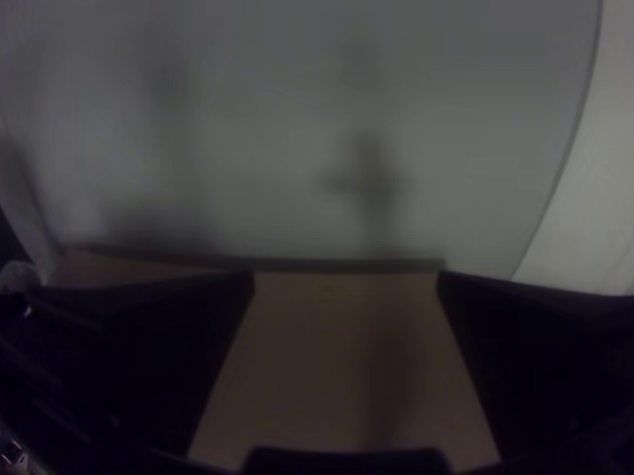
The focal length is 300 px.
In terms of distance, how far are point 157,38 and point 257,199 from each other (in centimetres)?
45.6

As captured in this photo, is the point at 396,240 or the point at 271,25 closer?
the point at 271,25

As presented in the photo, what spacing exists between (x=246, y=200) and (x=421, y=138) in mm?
440

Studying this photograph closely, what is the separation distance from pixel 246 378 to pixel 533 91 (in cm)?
83.8

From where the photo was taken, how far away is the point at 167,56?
0.498 meters

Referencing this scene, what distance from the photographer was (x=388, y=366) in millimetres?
532

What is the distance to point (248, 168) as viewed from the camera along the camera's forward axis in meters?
0.673

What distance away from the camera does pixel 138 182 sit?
0.727 m

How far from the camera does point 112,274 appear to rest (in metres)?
0.715

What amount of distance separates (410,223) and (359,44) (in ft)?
1.497

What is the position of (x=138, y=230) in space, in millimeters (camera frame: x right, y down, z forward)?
(-575, -5, 852)

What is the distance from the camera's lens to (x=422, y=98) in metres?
0.526

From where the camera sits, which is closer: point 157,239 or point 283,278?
point 283,278

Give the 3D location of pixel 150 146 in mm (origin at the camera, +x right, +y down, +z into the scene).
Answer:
(-423, -211, 648)

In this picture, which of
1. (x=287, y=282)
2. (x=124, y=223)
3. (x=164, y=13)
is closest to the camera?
(x=164, y=13)

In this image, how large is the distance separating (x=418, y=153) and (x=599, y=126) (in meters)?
0.530

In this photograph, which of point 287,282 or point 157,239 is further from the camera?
point 157,239

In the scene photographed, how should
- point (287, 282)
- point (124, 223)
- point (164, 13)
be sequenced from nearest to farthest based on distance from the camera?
1. point (164, 13)
2. point (287, 282)
3. point (124, 223)

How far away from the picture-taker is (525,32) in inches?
15.40

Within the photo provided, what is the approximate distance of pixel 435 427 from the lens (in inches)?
16.87

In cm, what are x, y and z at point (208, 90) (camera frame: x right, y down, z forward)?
(-23.6, -29.9, 54.9)

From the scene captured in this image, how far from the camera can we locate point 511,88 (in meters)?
0.480

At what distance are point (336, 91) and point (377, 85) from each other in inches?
3.14
